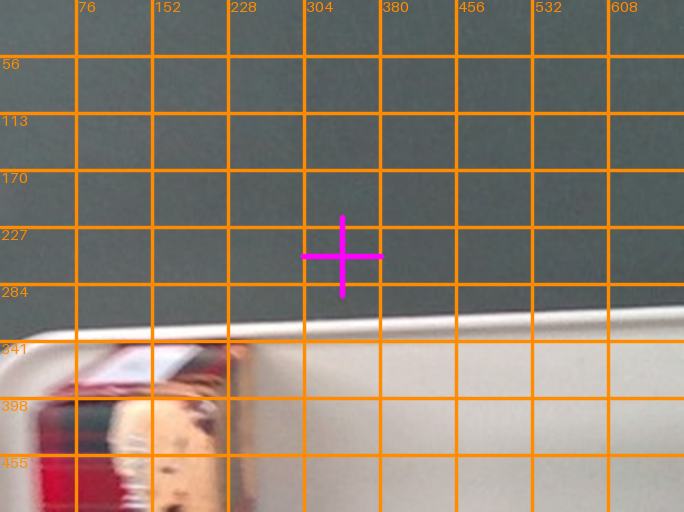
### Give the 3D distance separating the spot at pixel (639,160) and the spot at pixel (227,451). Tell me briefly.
Somewhere around 5.5 inches.

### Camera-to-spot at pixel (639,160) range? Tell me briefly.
I'd say 10.4 inches.

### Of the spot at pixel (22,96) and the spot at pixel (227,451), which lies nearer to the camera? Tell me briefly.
The spot at pixel (227,451) is in front.

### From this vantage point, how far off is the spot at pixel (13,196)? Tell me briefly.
9.9 inches or so.

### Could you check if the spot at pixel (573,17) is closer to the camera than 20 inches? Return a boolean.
true

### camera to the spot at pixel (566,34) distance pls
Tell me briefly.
The depth is 10.3 inches.

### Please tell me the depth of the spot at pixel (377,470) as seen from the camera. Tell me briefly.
Roughly 10.2 inches.

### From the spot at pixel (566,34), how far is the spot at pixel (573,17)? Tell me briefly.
I'd say 0.2 inches.

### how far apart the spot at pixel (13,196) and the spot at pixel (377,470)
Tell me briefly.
approx 5.0 inches

